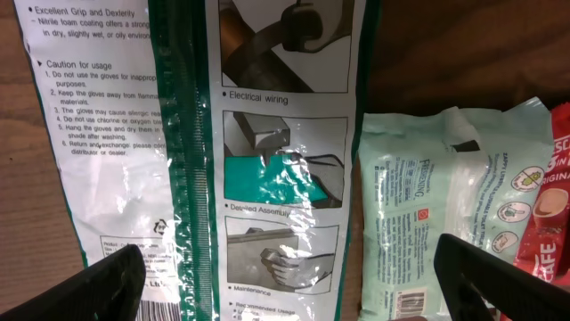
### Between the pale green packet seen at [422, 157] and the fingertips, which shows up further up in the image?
the pale green packet seen at [422, 157]

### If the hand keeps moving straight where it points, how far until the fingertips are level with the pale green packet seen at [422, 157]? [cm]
4.0 centimetres

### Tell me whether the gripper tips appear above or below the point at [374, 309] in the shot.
above

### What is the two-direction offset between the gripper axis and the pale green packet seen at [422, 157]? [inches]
2.3 inches to the right, 0.8 inches up

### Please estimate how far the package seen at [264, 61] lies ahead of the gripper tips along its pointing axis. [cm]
3.8 centimetres

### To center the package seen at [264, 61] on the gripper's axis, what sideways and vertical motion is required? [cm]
0.7 centimetres to the left, 6.0 centimetres up

